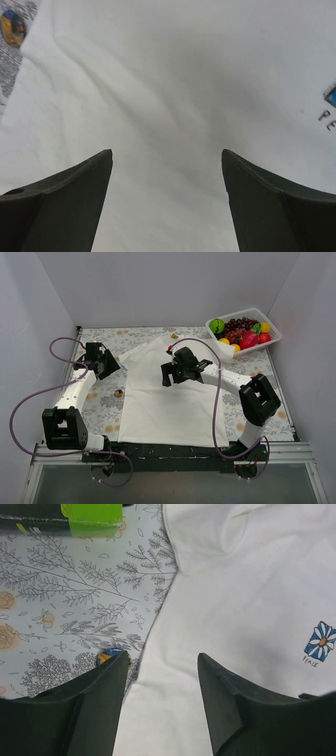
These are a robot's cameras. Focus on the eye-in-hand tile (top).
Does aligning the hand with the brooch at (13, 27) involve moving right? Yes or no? no
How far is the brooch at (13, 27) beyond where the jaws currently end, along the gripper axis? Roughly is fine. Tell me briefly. Close to 184mm.
